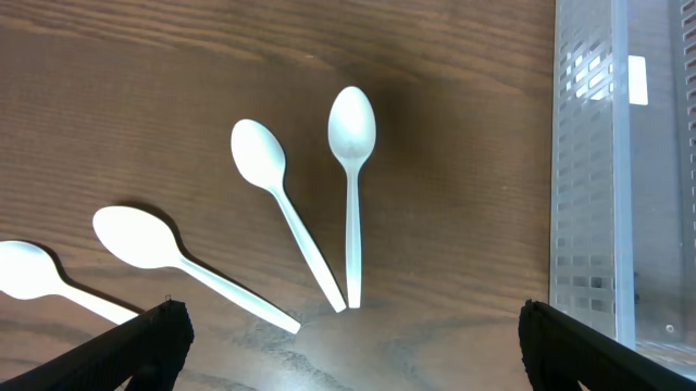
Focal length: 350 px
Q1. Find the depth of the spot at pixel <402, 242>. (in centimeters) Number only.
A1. 27.0

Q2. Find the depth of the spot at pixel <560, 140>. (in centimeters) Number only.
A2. 27.6

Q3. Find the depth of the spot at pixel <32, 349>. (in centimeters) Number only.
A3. 24.9

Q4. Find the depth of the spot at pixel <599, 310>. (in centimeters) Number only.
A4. 19.9

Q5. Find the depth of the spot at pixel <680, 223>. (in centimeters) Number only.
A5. 27.4

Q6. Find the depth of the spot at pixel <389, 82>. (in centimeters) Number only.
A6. 29.5

